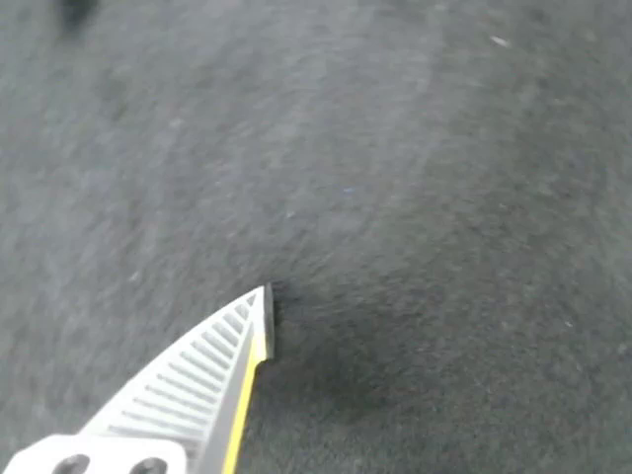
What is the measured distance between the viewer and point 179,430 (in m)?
0.084

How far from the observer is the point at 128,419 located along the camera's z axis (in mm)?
85
